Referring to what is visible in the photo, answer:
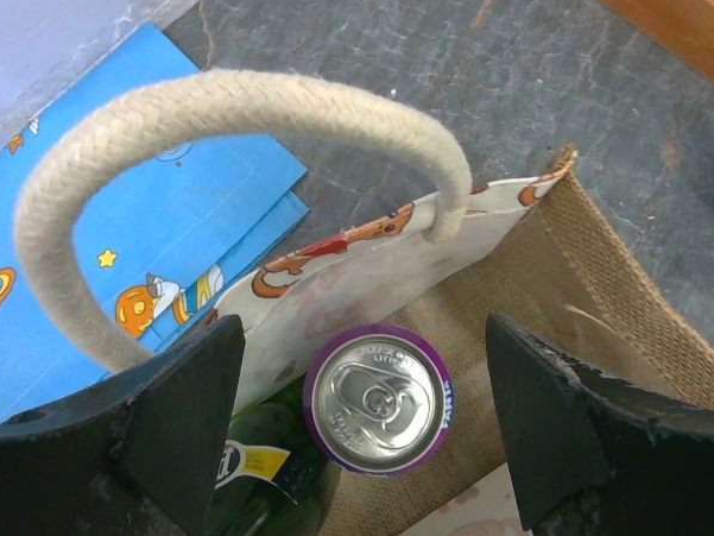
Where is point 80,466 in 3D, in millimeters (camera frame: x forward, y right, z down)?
(66, -39, 28)

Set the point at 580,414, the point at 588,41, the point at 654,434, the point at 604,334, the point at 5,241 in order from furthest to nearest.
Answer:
the point at 588,41
the point at 5,241
the point at 604,334
the point at 580,414
the point at 654,434

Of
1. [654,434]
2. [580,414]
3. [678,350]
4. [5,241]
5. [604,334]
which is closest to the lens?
[654,434]

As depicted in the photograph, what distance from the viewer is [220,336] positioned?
0.414ft

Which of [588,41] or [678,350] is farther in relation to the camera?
[588,41]

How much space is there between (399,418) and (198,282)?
0.578 ft

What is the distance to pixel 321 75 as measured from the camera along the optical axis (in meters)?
0.34

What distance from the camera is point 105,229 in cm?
31.1

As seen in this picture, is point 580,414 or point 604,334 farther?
point 604,334

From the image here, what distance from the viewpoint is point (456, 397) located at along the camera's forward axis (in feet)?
0.96

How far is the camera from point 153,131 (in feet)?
0.22

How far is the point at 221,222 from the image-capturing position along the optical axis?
12.35 inches

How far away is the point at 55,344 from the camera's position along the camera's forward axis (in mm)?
298

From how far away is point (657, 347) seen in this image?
6.66 inches

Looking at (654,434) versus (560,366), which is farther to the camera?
(560,366)

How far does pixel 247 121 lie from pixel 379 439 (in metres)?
0.15

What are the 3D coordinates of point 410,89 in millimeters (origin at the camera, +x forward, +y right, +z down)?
(333, 39, -129)

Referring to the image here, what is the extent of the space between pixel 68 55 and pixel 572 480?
0.37m

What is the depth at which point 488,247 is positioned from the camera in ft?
0.85

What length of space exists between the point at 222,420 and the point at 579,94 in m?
0.33

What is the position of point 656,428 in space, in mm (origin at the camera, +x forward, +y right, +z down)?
(61, 40, 22)

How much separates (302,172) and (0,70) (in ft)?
0.64

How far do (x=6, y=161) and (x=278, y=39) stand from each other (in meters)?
0.20
